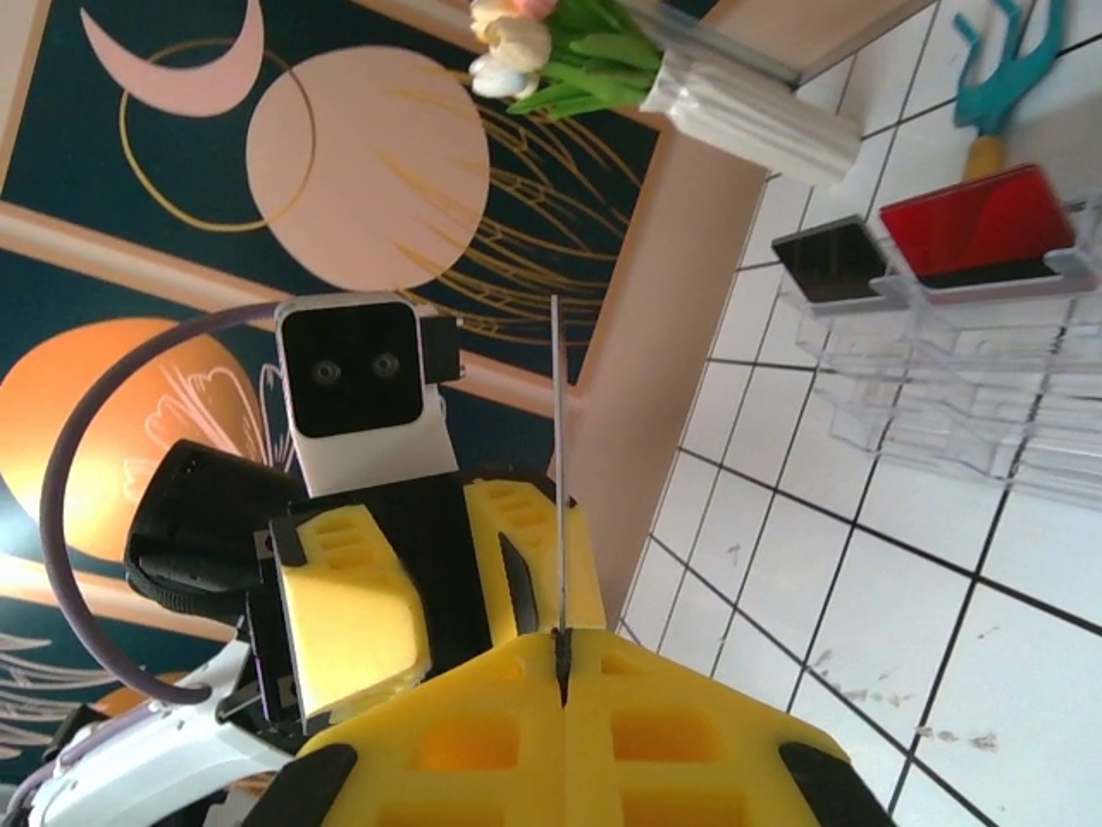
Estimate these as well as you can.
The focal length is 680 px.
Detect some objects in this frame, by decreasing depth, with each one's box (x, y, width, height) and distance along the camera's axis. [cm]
1. white ribbed vase: [641, 47, 220, 139]; 53.6 cm
2. tulip bouquet: [470, 0, 391, 184]; 49.5 cm
3. teal garden hand rake: [954, 0, 114, 181]; 42.3 cm

